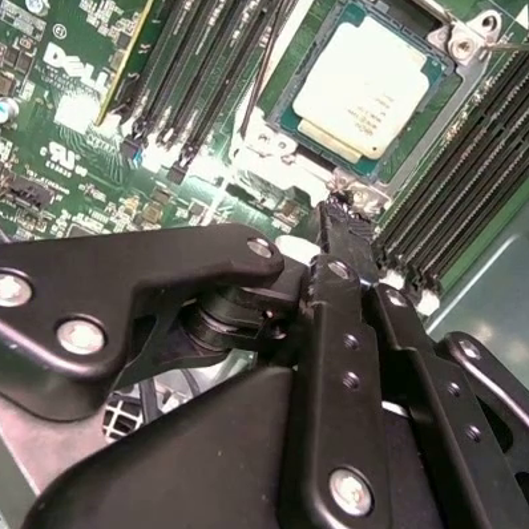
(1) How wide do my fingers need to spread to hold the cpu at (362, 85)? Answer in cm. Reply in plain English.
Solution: Around 4.3 cm across.
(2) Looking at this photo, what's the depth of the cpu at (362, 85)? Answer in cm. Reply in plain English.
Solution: Depth: 20.2 cm.
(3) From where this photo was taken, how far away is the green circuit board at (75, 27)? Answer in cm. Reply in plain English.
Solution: 19.8 cm or so.
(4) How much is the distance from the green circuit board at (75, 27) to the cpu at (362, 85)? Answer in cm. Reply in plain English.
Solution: Just about 11.2 cm.
